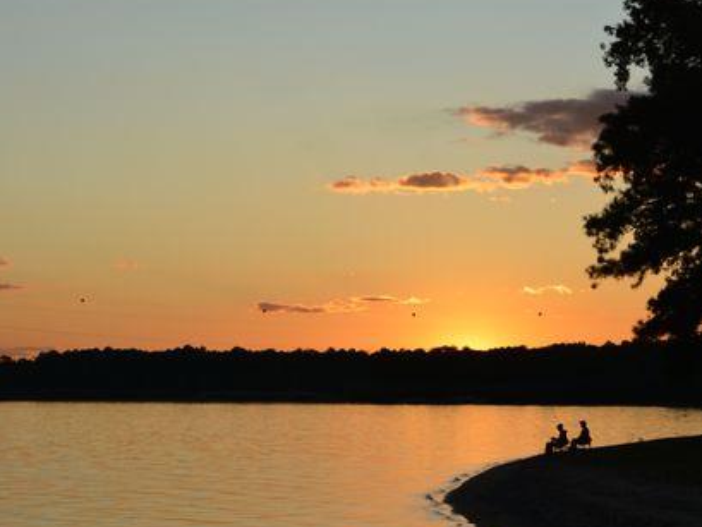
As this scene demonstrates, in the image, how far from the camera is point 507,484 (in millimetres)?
55663

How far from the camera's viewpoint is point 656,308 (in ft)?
243

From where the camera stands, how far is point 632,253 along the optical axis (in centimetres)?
6502

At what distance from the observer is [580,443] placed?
70.9 meters

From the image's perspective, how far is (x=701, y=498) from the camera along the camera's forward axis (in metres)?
41.2

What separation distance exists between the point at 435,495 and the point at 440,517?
10.5m

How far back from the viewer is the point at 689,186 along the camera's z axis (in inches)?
2382

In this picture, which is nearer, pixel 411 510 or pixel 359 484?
pixel 411 510

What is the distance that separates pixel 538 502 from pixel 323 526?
23.2 ft

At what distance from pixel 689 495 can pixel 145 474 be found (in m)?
37.2

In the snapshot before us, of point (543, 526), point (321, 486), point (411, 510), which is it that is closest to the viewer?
point (543, 526)

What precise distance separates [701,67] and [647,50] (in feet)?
12.4

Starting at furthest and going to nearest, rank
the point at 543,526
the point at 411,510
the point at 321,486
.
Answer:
the point at 321,486 > the point at 411,510 > the point at 543,526

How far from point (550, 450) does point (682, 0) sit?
2551 centimetres

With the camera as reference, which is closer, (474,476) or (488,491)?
(488,491)

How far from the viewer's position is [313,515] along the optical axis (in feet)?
165

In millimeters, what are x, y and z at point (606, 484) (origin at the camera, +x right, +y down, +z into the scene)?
(8545, 7398, 48515)

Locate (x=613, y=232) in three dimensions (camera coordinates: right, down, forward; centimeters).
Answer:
(1183, -139, 6540)

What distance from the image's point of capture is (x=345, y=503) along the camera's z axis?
5544 cm

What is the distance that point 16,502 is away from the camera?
180ft

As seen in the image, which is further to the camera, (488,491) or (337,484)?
(337,484)

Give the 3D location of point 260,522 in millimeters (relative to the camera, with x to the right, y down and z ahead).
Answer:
(-2968, 8459, 47492)

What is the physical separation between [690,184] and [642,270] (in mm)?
7307
